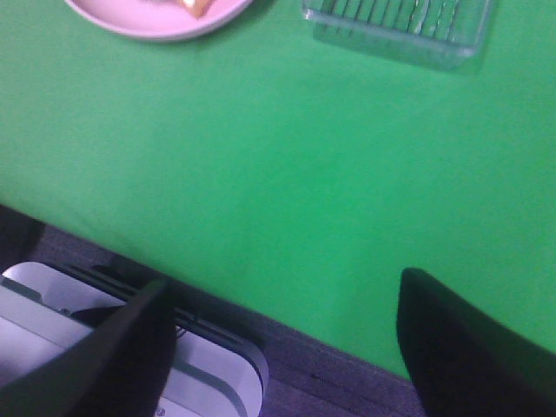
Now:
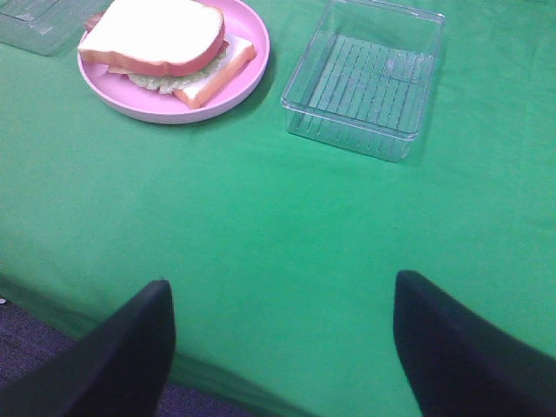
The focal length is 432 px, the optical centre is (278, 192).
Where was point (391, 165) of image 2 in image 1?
[441, 75]
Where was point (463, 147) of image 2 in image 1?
[539, 40]
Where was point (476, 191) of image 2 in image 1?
[548, 105]
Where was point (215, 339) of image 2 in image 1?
[243, 293]
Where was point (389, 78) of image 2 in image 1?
out of view
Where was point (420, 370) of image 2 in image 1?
on the gripper
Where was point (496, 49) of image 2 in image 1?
out of view
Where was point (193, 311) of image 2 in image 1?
[219, 266]
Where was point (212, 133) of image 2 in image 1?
[220, 46]
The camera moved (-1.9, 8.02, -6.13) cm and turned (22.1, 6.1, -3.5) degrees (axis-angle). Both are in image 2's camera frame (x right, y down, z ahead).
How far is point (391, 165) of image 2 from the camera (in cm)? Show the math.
In image 1: (441, 75)
Lens distortion: small
With the camera's turn undone = (441, 75) rotated by (-22.1, -6.1, 3.5) degrees = (388, 254)
Disparity in y = 254 - 165 = 89 px
Pixels from centre = 254 - 192 = 62 px
Depth = (focal length × move down - pixels from centre × move ahead) / disparity = (432 × 8.02 - 62 × (-6.13)) / 89 = (3464.64 - (-380.06)) / 89 = 3844.7 / 89 = 43.2 cm
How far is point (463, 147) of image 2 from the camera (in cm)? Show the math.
In image 1: (539, 40)
Lens distortion: small
With the camera's turn undone = (539, 40) rotated by (-22.1, -6.1, 3.5) degrees = (472, 229)
Disparity in y = 229 - 147 = 82 px
Pixels from centre = 229 - 192 = 37 px
Depth = (focal length × move down - pixels from centre × move ahead) / disparity = (432 × 8.02 - 37 × (-6.13)) / 82 = (3464.64 - (-226.81)) / 82 = 3691.45 / 82 = 45.0 cm
